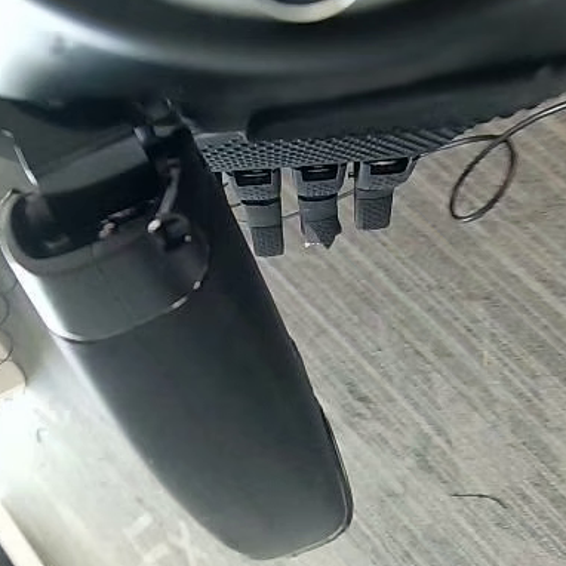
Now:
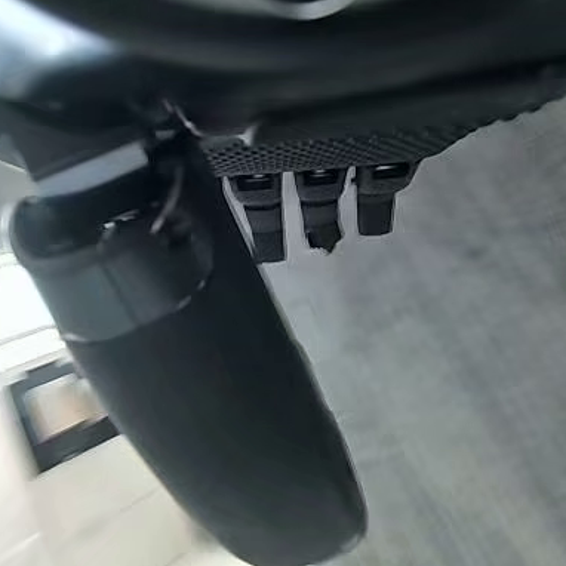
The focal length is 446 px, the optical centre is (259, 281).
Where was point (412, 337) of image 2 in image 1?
hidden
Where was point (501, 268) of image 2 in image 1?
[326, 395]
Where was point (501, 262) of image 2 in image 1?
[325, 391]
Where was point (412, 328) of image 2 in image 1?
hidden
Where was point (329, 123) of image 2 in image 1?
on the gripper
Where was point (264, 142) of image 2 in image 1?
on the gripper
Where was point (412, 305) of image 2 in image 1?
hidden
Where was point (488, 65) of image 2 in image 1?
on the gripper
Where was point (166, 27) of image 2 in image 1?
on the gripper
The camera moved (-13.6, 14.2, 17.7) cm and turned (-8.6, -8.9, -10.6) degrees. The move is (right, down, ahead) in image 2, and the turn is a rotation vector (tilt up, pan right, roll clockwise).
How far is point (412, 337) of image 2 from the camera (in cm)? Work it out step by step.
Same point in image 1: hidden, so can't triangulate
Depth by eye ≈ 82.6 cm
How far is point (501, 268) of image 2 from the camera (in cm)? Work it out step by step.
Same point in image 1: (326, 395)
Lens distortion: small
With the camera's turn undone = (326, 395) rotated by (8.6, 8.9, 10.6) degrees = (379, 345)
Shift in x = 379 - 501 = -122 px
Pixels from centre = 379 - 259 = 120 px
Depth = (focal length × move right - pixels from centre × move ahead) / shift = (446 × (-13.6) - 120 × 17.7) / (-122) = (-6065.6 - 2124) / (-122) = -8189.6 / (-122) = 67.1 cm
